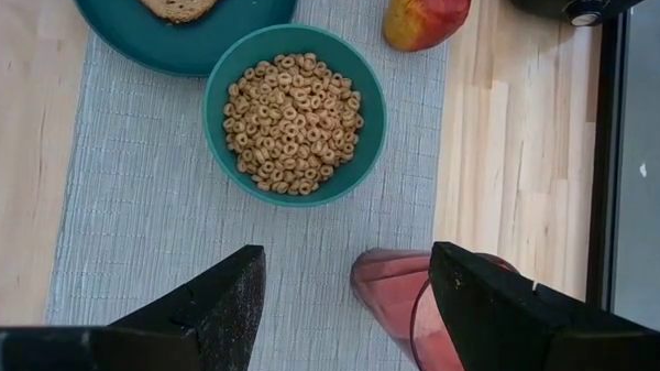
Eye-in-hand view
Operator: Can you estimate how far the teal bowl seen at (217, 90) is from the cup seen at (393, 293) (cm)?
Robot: 20.9 cm
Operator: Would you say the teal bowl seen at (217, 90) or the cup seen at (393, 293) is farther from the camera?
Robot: the teal bowl
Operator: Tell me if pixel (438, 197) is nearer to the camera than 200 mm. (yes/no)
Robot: no
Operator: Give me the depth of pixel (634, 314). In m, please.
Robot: 0.440 m
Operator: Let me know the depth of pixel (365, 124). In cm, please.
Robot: 33.3 cm
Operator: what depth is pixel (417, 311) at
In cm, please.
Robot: 21.4 cm
